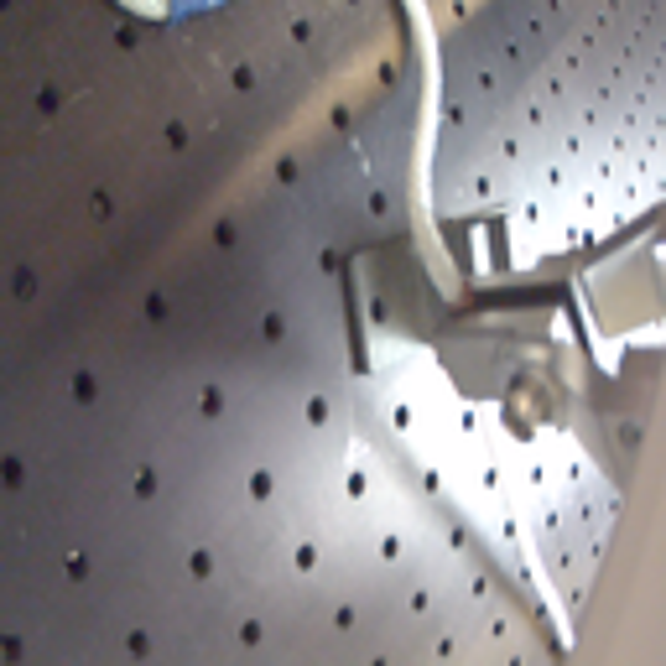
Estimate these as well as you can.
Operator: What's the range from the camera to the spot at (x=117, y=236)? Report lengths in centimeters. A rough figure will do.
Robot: 13 cm
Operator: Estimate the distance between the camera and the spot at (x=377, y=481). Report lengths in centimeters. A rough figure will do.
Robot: 18 cm
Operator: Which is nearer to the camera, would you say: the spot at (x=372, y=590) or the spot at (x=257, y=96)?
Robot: the spot at (x=257, y=96)
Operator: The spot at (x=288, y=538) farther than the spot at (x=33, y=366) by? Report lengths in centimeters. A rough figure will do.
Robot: 4 cm
